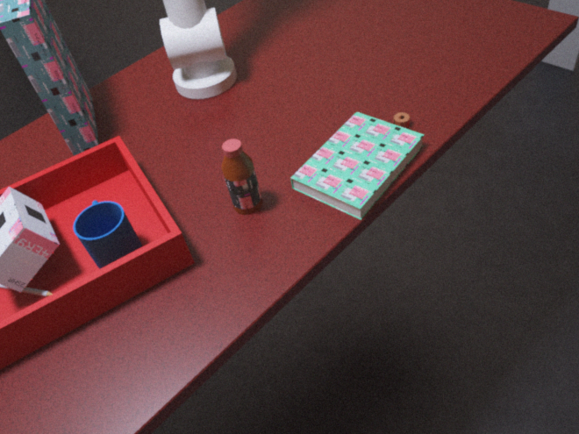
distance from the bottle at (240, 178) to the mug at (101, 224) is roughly 249 mm
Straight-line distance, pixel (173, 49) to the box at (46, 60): 250 mm.
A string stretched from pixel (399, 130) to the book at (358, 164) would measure 115 mm.
